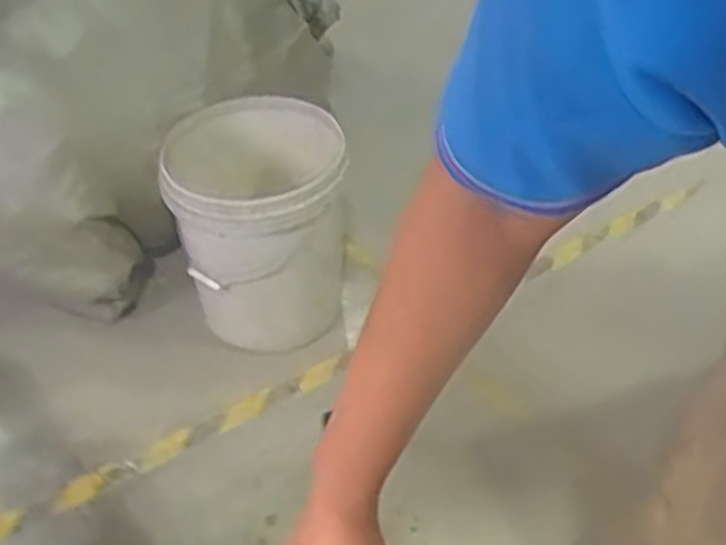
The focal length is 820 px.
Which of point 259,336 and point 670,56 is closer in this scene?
point 670,56

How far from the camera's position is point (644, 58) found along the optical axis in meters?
0.250

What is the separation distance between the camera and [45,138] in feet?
4.552

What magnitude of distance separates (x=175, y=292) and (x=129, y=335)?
14.2 centimetres

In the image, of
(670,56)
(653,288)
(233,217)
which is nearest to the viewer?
(670,56)

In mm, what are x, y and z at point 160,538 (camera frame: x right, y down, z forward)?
(-328, 430, 1297)

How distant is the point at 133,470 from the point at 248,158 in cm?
60.5

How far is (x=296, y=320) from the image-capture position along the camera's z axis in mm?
1566

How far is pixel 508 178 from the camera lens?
376mm

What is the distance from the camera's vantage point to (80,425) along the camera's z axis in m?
1.446

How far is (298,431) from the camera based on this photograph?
1450 millimetres

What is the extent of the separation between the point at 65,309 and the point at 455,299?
122.7 centimetres

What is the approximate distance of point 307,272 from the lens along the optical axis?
150.7 centimetres

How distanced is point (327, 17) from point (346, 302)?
671 mm

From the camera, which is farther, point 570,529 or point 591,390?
point 591,390

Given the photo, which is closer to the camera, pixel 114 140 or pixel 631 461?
pixel 631 461

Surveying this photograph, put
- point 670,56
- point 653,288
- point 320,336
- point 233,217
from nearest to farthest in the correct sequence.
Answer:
1. point 670,56
2. point 233,217
3. point 653,288
4. point 320,336

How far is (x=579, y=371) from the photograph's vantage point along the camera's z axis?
1.441 meters

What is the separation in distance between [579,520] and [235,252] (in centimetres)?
70.2

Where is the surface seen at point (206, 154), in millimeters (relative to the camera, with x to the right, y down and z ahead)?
(-290, -219, 1509)

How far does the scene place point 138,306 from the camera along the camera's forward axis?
5.487ft

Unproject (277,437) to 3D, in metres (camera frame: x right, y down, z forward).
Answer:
(-0.152, 0.292, 1.436)

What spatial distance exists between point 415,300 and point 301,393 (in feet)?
3.461
